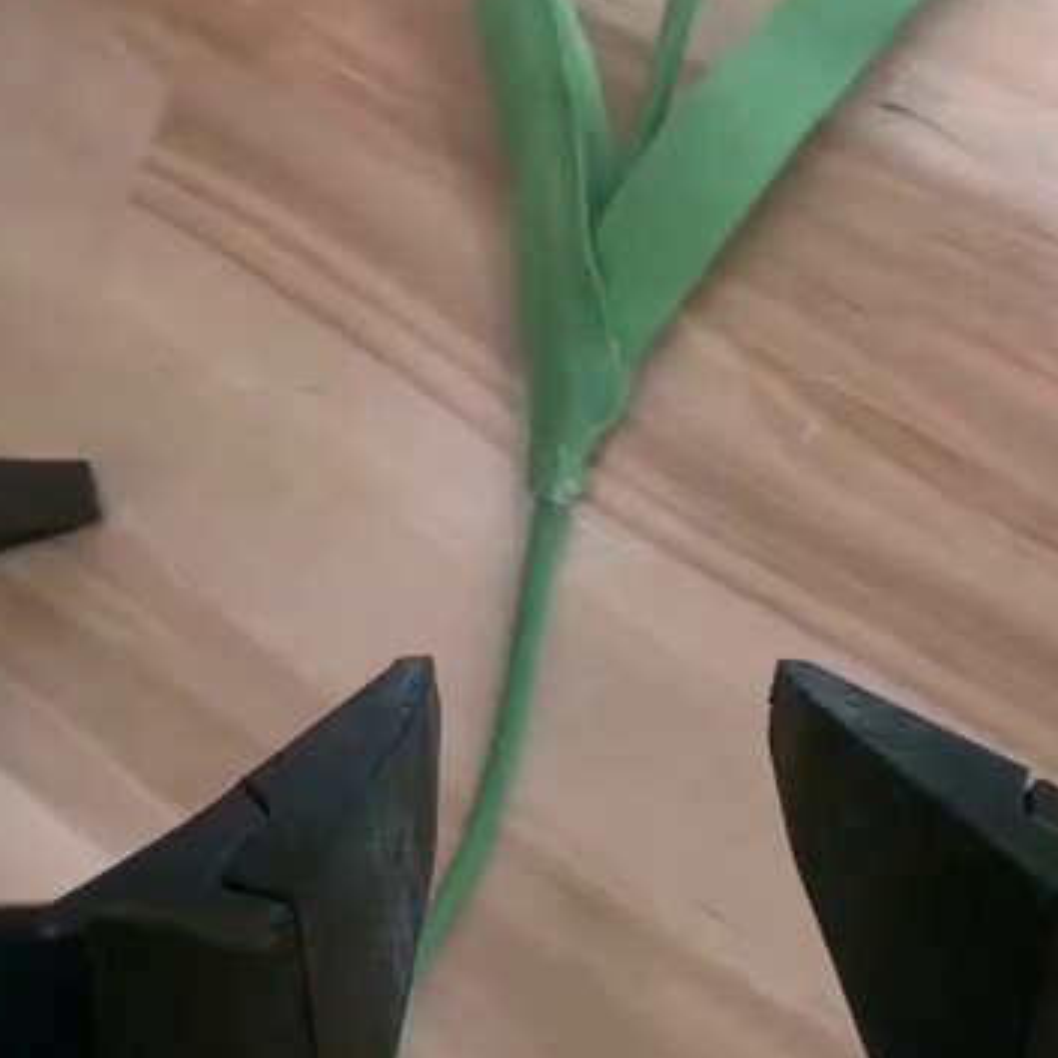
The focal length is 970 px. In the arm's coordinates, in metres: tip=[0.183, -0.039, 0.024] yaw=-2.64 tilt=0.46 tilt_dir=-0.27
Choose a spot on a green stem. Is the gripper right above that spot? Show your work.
Green stem: pixel (546, 537)
Where the gripper would land: (684, 640)
Offset right in the image ≈ -0.021 m
Offset up in the image ≈ 0.015 m
Image right, in the arm's axes = (cos(yaw), sin(yaw)) = (cos(-2.64), sin(-2.64)) = (-0.877, -0.481)
Image up, in the arm's axes = (-sin(yaw), cos(yaw)) = (0.481, -0.877)
Move = offset right * image right + offset up * image up = -0.021 * (-0.877, -0.481) + 0.015 * (0.481, -0.877) = (0.026, -0.003) m
New position = tip + move = (0.183, -0.039) + (0.026, -0.003) = (0.209, -0.042) m
Distance to move = sqrt(0.026^2 + (-0.003)^2) = 0.026 m
Lined up (within 0.02 m)? 0.026 >= 0.02, so no
